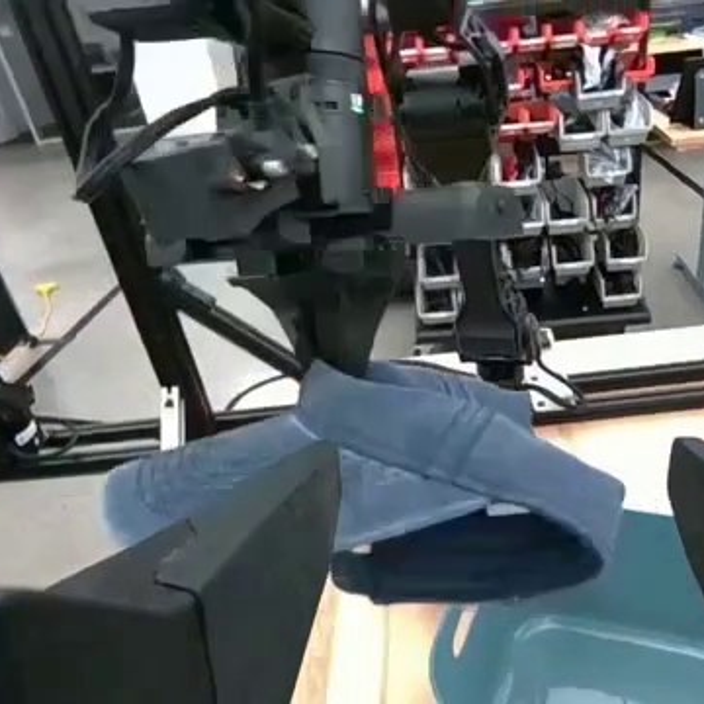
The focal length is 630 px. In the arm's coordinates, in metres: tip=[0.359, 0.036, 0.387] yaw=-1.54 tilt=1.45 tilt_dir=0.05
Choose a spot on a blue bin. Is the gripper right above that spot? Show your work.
Blue bin: at (607, 642)
Where the gripper would land: below the image
Gap right in the image ≈ 0.069 m
Gap up in the image ≈ 0.243 m
Image right, in the arm's axes = (cos(yaw), sin(yaw)) = (cos(-1.54), sin(-1.54)) = (0.031, -1.000)
Image up, in the arm's axes = (-sin(yaw), cos(yaw)) = (1.000, 0.031)
Move = gap right × image right + gap up × image up = 0.069 × (0.031, -1.000) + 0.243 × (1.000, 0.031) = (0.245, -0.061) m
Target = tip + move = (0.359, 0.036) + (0.245, -0.061) = (0.604, -0.025) m
Length of the move = √(0.245² + (-0.061)²) = 0.252 m
Lined up (within 0.02 m)? 0.252 ≥ 0.02, so no
